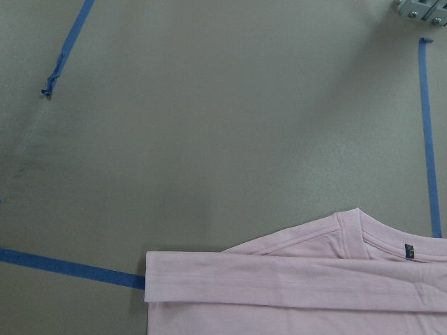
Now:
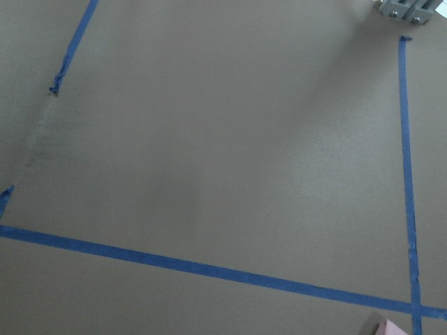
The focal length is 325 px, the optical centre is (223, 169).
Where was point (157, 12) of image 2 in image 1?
[160, 9]
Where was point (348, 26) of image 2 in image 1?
[365, 27]
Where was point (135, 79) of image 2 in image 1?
[136, 81]
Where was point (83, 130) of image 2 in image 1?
[78, 138]
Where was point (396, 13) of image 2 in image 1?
[415, 13]
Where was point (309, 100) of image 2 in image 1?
[324, 106]
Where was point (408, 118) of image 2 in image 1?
[431, 126]
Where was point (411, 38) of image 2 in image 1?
[432, 40]
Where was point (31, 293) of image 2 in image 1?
[18, 323]
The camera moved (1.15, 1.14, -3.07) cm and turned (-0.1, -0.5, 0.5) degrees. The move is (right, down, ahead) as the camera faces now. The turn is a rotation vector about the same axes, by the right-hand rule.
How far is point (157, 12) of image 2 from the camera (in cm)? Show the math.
Same point in image 1: (160, 9)
Lens distortion: small
With the camera's turn undone = (160, 9) rotated by (0.1, 0.5, -0.5) degrees = (161, 9)
Shift in x = 161 − 157 = 4 px, too small to triangulate
Depth ≈ 40.2 cm
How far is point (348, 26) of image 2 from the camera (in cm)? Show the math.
Same point in image 1: (365, 27)
Lens distortion: small
With the camera's turn undone = (365, 27) rotated by (0.1, 0.5, -0.5) degrees = (367, 25)
Shift in x = 367 − 348 = 19 px
Pixels from centre = 367 − 223 = 144 px
Depth = (focal length × move right − pixels from centre × move ahead) ÷ shift = (325 × 1.15 − 144 × (-3.07)) ÷ 19 = (373.75 − (-442.08)) ÷ 19 = 815.83 ÷ 19 = 42.9 cm
